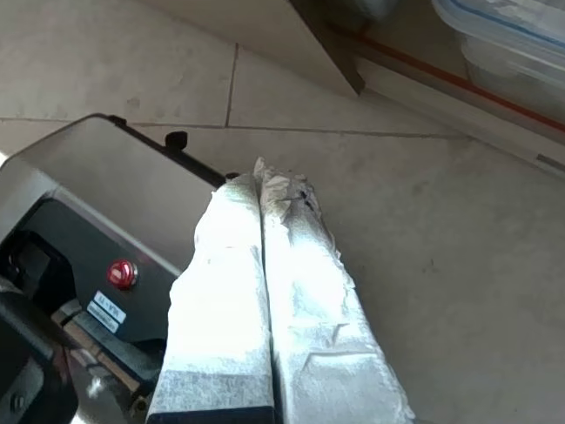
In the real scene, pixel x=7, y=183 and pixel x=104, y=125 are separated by 0.14 m, point to point.
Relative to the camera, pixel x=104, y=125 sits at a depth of 0.56 m.
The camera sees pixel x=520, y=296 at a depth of 0.66 m.
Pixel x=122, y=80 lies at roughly 0.85 m from the camera.
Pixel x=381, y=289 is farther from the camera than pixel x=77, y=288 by 0.14 m.
